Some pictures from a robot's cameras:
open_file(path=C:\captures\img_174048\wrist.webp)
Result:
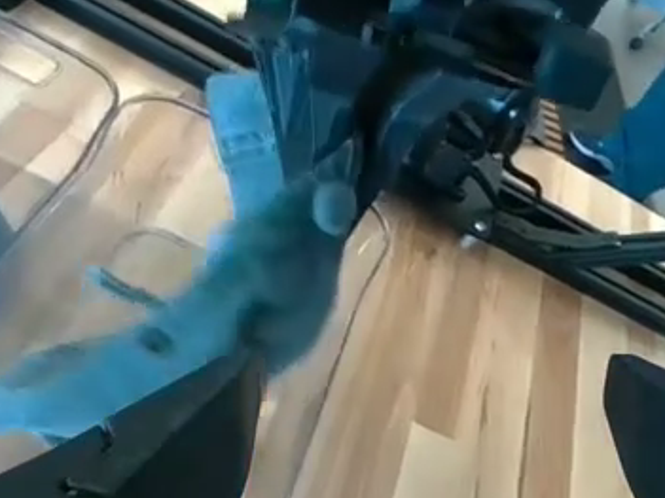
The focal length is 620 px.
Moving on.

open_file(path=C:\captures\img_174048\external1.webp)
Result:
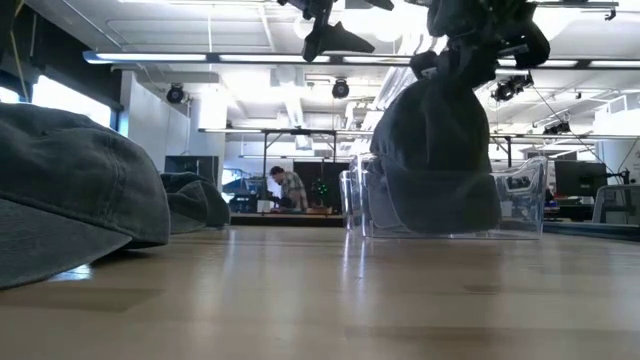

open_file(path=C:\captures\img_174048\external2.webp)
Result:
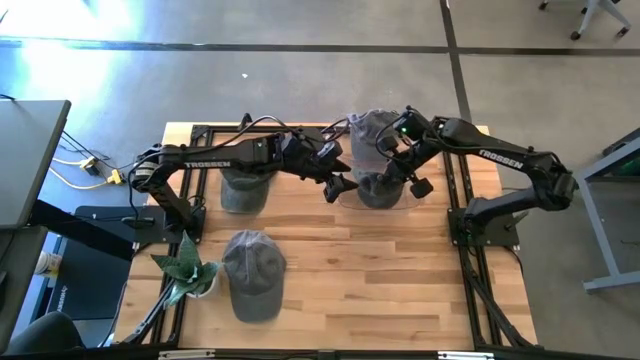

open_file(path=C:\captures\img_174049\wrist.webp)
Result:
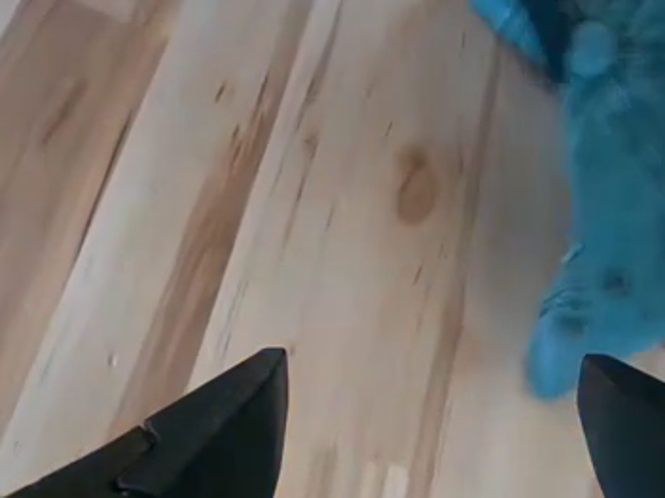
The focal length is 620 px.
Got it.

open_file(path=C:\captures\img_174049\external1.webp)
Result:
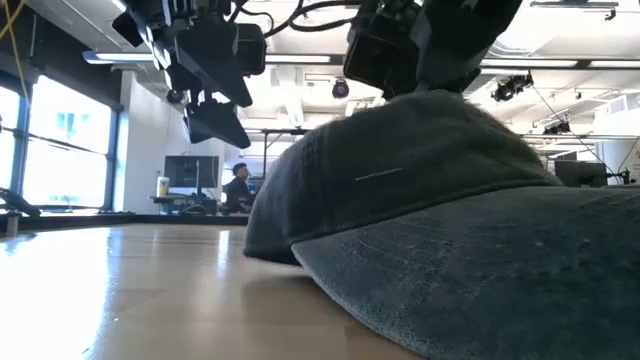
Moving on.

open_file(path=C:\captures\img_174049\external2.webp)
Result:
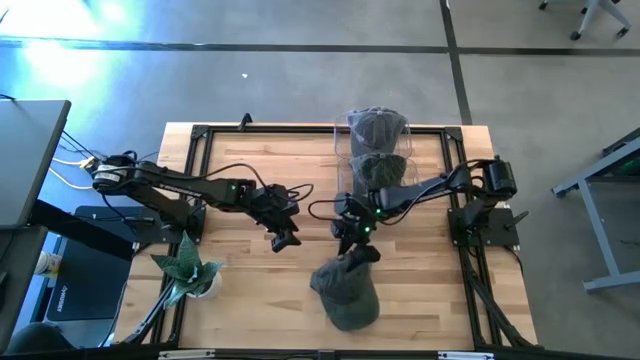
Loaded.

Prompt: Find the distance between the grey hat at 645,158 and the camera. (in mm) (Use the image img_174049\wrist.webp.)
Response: 192 mm

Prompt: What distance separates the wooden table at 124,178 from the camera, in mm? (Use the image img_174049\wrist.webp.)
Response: 210 mm

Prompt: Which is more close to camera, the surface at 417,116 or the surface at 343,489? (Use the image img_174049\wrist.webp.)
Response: the surface at 343,489

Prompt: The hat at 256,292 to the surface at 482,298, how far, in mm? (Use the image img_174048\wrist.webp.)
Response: 331 mm

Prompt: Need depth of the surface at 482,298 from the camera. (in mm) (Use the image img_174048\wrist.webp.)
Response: 511 mm

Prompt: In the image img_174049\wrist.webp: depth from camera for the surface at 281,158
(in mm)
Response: 236 mm

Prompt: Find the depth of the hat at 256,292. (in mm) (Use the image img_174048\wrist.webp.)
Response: 220 mm

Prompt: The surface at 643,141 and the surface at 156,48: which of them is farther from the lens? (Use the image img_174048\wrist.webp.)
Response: the surface at 643,141

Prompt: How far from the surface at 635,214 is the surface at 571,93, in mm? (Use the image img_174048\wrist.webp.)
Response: 506 mm

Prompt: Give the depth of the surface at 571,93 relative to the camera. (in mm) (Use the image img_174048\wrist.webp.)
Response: 220 mm

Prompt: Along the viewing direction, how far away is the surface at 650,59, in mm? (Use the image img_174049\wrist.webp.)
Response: 188 mm

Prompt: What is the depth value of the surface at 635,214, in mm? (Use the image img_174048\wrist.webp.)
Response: 658 mm

